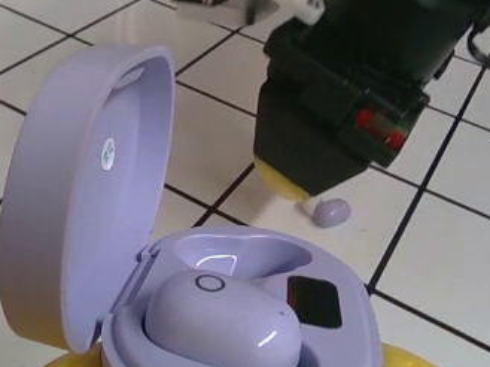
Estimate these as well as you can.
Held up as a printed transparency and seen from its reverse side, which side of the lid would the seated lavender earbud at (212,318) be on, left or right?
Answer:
left
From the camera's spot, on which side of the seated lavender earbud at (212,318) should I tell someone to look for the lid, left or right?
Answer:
left
